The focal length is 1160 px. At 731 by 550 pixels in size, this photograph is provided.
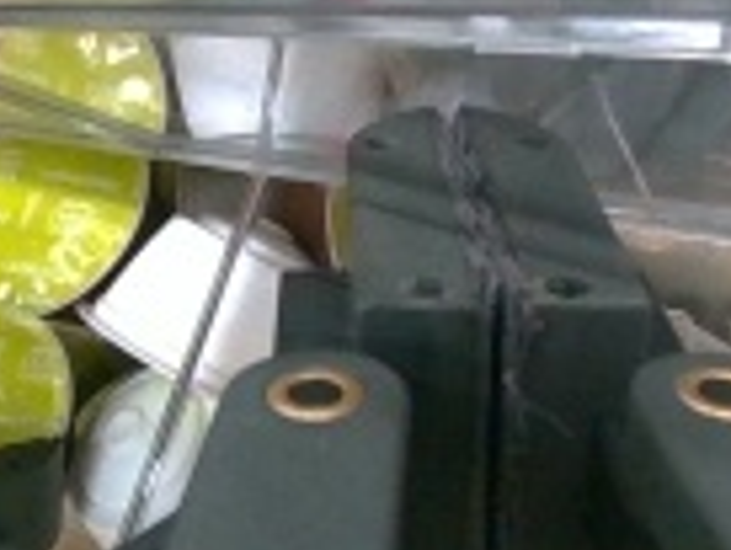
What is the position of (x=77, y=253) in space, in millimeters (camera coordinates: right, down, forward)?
(-61, -5, 245)

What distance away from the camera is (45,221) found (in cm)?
25.3

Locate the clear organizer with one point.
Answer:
(344, 2)

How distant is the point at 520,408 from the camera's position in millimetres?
80

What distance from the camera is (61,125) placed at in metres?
0.247

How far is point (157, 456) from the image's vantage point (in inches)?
8.35

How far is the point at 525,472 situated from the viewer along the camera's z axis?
0.082 metres

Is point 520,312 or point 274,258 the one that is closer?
point 520,312

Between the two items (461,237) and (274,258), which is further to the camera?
(274,258)

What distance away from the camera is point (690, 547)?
6.4 centimetres

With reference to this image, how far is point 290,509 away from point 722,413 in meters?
0.027

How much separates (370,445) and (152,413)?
0.174 meters

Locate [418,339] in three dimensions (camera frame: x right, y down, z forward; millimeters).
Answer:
(4, 4, 80)

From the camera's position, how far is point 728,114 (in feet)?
0.427

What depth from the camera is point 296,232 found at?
0.781 feet

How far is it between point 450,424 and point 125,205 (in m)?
0.177

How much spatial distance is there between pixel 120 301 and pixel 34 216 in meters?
0.036
